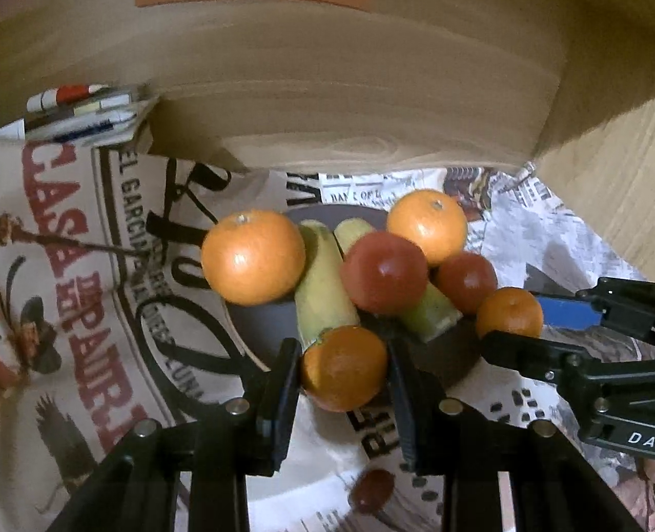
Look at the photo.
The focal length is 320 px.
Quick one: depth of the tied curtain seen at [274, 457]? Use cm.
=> This photo doesn't show any tied curtain.
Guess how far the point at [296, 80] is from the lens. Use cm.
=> It's roughly 24.7 cm from the lens.
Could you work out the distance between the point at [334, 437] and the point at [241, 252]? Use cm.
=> About 11.3 cm.
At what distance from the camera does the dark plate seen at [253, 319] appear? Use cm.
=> About 18.5 cm.
